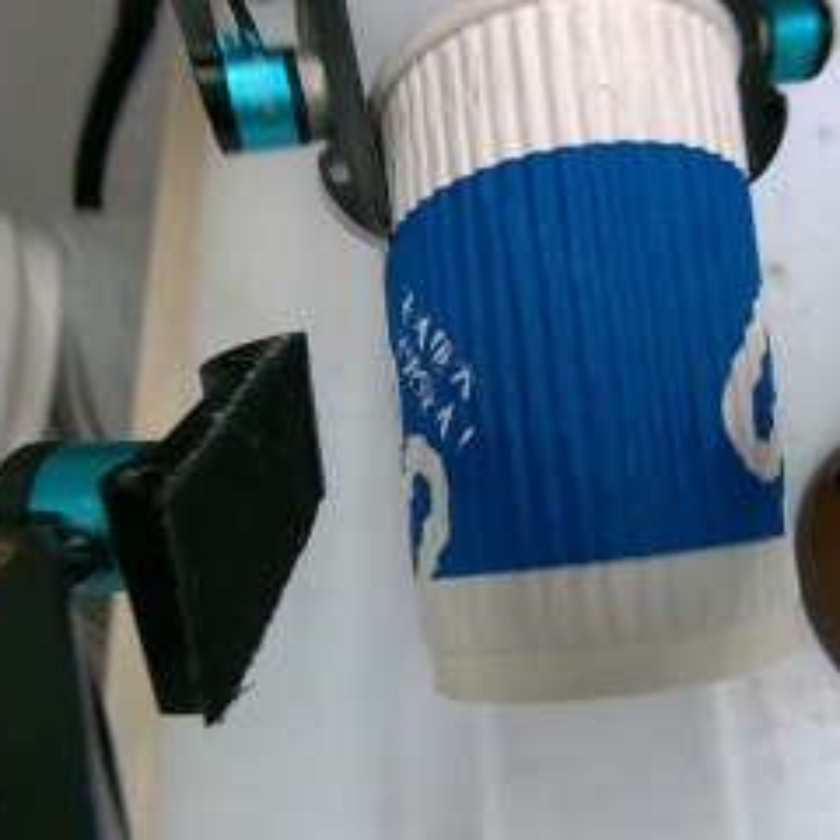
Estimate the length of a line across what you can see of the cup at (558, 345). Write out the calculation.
Physical size ≈ 5.4 cm
Edges: (398, 360), (764, 328)
Apparent size = sqrt((764 - 398)^2 + (360 - 328)^2) = 367 px
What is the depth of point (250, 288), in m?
0.245
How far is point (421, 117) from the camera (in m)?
0.113
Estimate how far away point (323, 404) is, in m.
0.233
